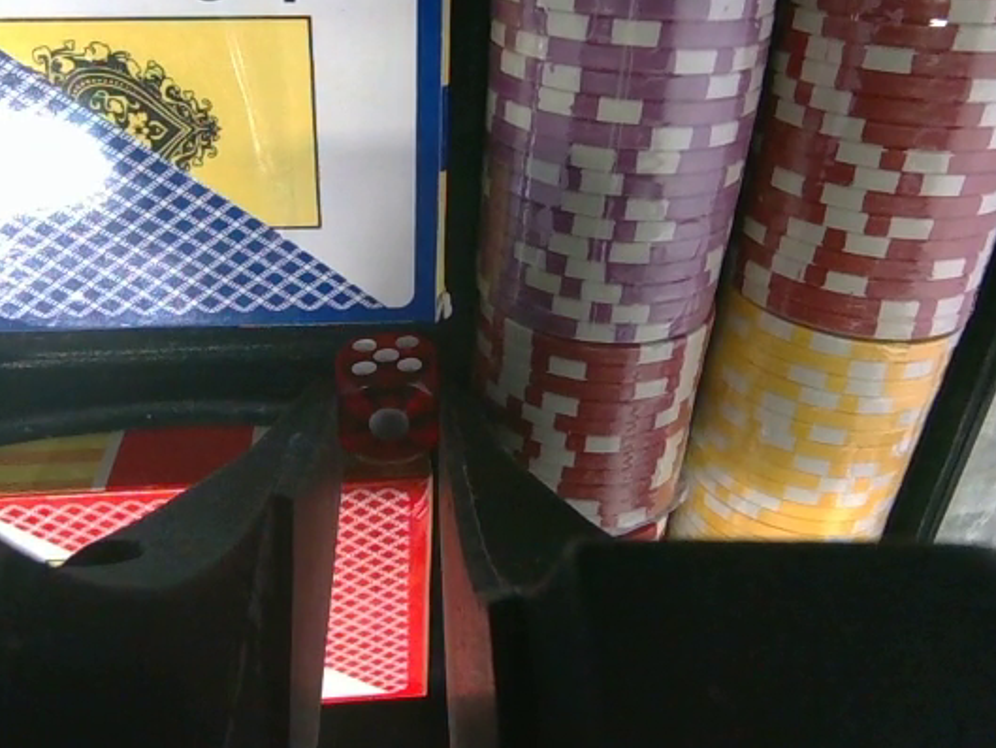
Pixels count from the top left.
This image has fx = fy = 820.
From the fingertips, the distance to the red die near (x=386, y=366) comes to 0.9 cm.
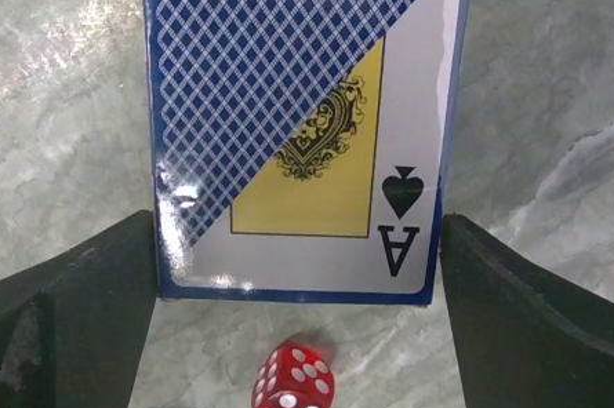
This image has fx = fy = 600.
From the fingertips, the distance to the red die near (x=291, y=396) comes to 4.8 cm.
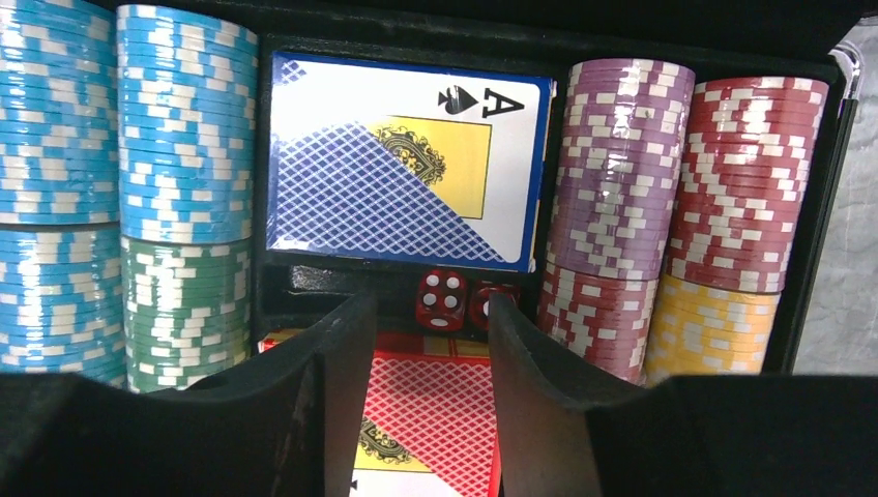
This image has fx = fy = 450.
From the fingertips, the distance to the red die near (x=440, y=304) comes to 1.3 cm.
